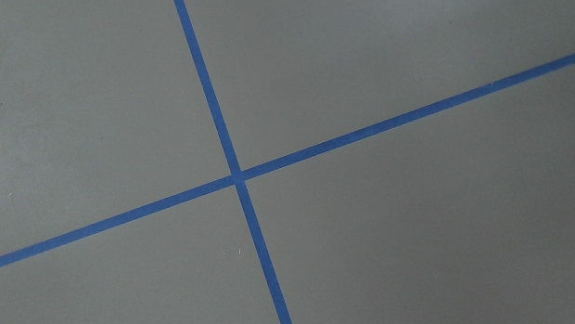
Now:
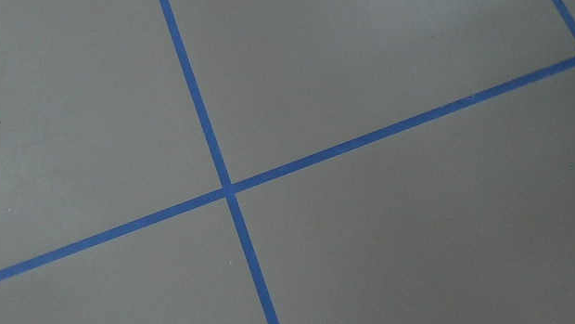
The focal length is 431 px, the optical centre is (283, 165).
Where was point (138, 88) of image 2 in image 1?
[145, 70]
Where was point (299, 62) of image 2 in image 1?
[312, 46]
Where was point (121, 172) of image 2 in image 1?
[126, 156]
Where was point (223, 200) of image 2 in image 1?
[233, 187]
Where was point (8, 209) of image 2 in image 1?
[10, 193]
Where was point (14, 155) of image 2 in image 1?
[15, 137]
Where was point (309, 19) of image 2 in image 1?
[323, 1]
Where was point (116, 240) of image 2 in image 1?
[121, 227]
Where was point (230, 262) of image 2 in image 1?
[239, 251]
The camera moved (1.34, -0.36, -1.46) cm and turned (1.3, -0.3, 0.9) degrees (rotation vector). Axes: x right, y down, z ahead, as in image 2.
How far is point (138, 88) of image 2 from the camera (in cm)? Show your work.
In image 1: (145, 70)
Lens distortion: small
Without the rotation = (145, 70) rotated by (-1.3, 0.3, -0.9) degrees = (147, 82)
Parallax in x = 147 - 138 = 9 px, too small to triangulate
Estimated depth ≈ 46.9 cm
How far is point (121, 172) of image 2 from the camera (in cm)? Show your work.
In image 1: (126, 156)
Lens distortion: small
Without the rotation = (126, 156) rotated by (-1.3, 0.3, -0.9) degrees = (129, 168)
Parallax in x = 129 - 121 = 8 px, too small to triangulate
Estimated depth ≈ 44.8 cm
